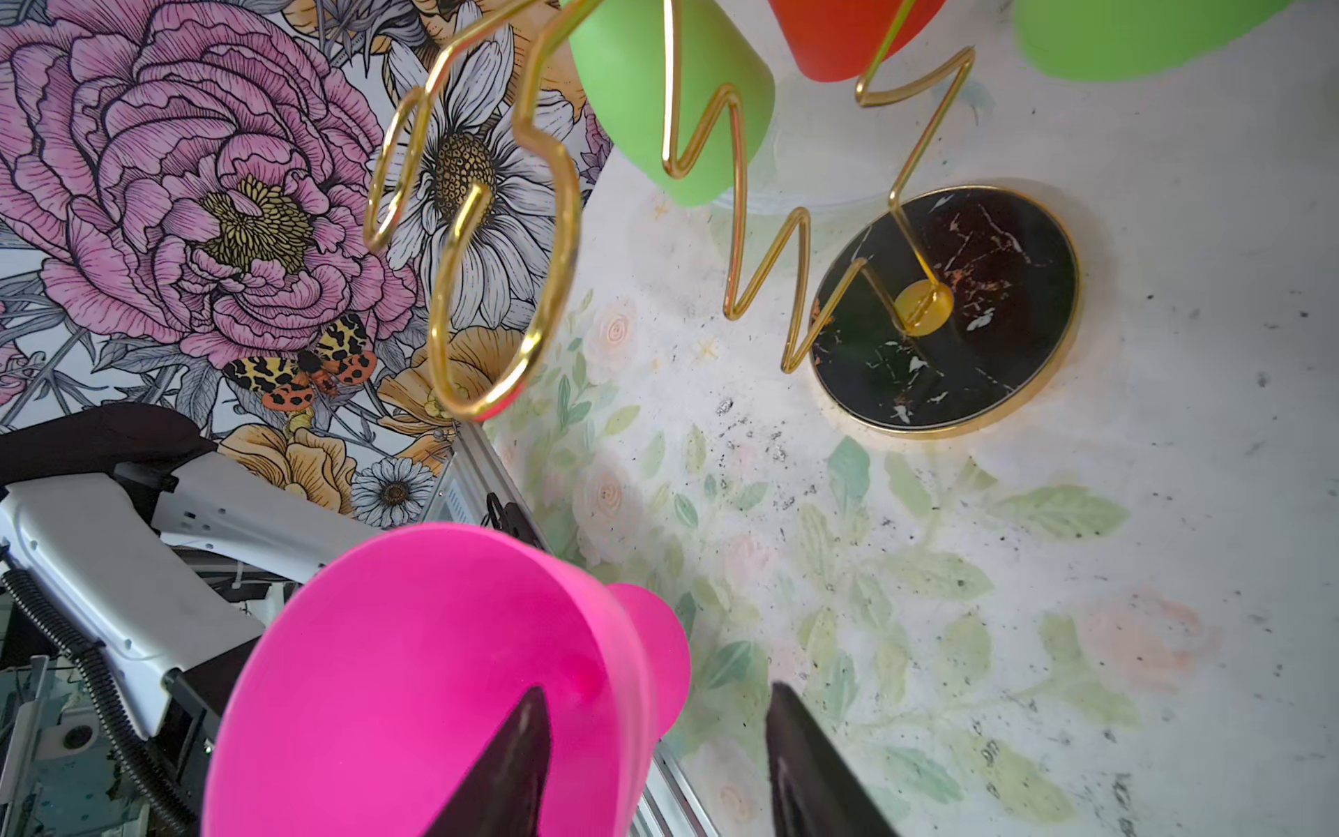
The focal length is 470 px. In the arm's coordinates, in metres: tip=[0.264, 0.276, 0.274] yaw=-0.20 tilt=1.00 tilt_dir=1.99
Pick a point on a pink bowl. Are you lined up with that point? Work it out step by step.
Pink bowl: at (346, 722)
Spot straight below the gripper: (650, 711)
Error right in the image ≈ -0.072 m
Error up in the image ≈ -0.005 m
Image right, in the arm's axes = (cos(yaw), sin(yaw)) = (cos(-0.20), sin(-0.20)) = (0.980, -0.199)
Image up, in the arm's axes = (-sin(yaw), cos(yaw)) = (0.199, 0.980)
Move = error right × image right + error up × image up = -0.072 × (0.980, -0.199) + (-0.005) × (0.199, 0.980) = (-0.072, 0.009) m
New position = tip + move = (0.264, 0.276) + (-0.072, 0.009) = (0.192, 0.285) m
Distance to move = √((-0.072)² + 0.009²) = 0.073 m
Lined up (within 0.02 m)? 0.073 ≥ 0.02, so no
